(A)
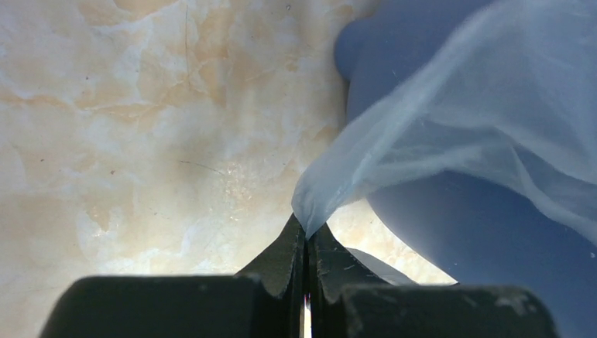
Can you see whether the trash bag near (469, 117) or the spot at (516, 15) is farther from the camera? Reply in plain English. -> Farther: the trash bag near (469, 117)
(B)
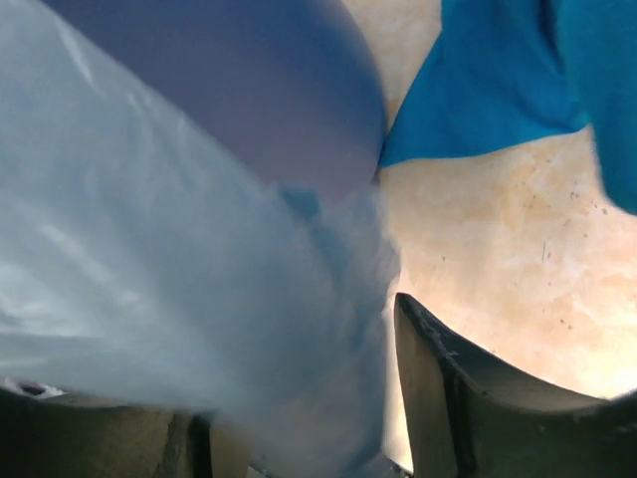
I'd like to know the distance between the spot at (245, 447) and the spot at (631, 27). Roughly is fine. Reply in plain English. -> Looks like 23 centimeters.
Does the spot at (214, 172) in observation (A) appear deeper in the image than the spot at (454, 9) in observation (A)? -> Yes
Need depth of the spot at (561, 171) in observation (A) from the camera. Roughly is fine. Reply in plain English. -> Close to 13 centimeters.
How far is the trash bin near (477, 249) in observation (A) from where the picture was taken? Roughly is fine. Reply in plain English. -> It's about 15 centimeters away.
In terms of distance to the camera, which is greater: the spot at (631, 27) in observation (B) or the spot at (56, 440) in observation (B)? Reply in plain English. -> The spot at (631, 27) in observation (B), by depth.
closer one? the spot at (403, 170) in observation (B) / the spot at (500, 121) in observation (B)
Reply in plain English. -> Closer: the spot at (500, 121) in observation (B)
